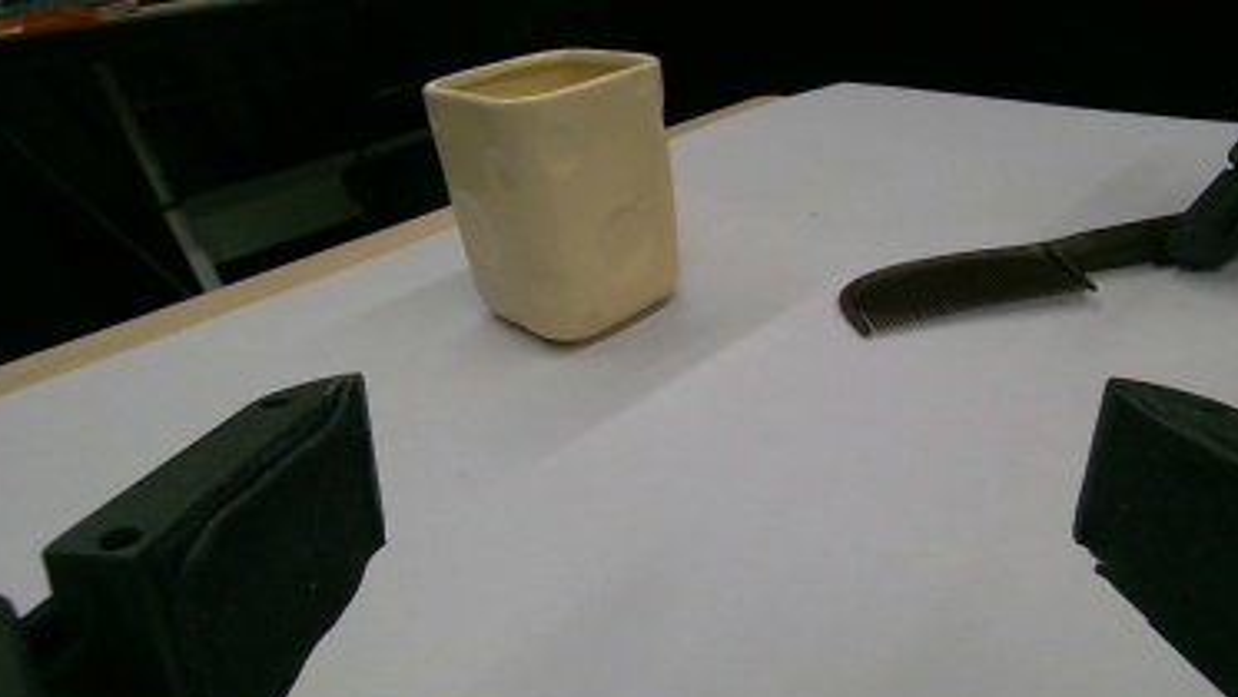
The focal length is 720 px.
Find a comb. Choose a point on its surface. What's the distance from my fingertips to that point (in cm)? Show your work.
Where the fingertips would meet: at (741, 411), depth ~ 11.2 cm
Comb: at (914, 290), depth ~ 34.5 cm
Forward = object depth - fingertip depth = 34.5 - 11.2 = 23.3 cm
Right of the fingertips ~ 10.3 cm
Down from the fingertips ~ -5.4 cm
Straight-line distance = sqrt(forward**2 + right**2 + down**2) = sqrt(23.3**2 + 10.3**2 + (-5.4)**2) = 26.0 cm
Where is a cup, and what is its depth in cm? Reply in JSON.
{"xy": [542, 117], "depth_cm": 27.4}
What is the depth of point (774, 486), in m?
0.25
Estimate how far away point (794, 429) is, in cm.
27.0
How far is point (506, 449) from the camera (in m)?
0.28
